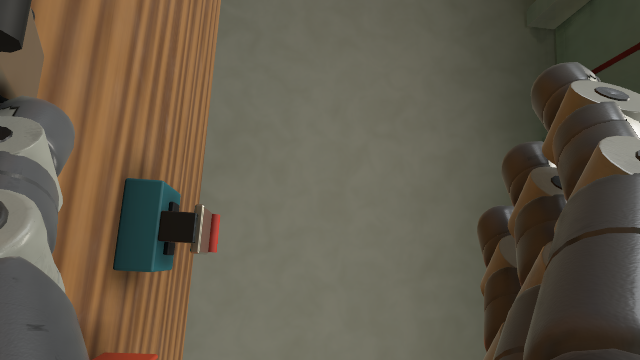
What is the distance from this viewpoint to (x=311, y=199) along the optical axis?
5044 millimetres

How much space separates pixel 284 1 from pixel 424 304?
4.02 meters

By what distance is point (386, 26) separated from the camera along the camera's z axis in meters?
5.56

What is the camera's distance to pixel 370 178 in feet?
16.98

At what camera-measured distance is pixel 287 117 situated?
5.18 m

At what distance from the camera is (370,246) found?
5.03 metres

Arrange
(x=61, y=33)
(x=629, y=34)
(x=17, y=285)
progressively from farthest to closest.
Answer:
1. (x=629, y=34)
2. (x=61, y=33)
3. (x=17, y=285)

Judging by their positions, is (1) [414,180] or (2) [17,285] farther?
(1) [414,180]

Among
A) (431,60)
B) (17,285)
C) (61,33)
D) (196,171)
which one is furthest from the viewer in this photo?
(431,60)

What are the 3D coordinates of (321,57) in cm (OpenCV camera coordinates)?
(1.8, -150.7, 537.5)

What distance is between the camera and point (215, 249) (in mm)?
506

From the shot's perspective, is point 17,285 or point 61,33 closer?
point 17,285

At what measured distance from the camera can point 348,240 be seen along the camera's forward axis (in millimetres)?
5012

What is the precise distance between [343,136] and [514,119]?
2223mm

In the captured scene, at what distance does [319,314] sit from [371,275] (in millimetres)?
728

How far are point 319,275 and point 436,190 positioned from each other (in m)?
1.73

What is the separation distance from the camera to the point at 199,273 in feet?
15.58

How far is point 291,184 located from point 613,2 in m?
4.09

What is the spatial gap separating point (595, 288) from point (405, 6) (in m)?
6.12

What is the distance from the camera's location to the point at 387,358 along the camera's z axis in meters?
4.83

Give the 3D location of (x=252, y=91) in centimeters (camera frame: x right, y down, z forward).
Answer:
(-80.2, -105.1, 519.0)

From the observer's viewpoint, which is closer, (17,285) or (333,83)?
(17,285)

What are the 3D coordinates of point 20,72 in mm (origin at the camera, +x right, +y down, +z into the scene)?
(-105, -38, 153)
